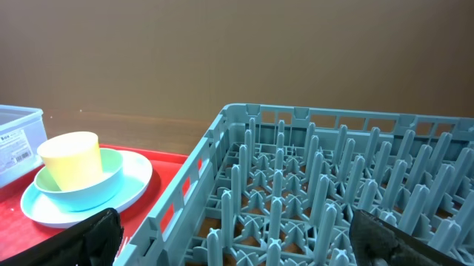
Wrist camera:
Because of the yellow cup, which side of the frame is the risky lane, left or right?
left

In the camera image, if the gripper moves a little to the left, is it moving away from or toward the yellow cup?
toward

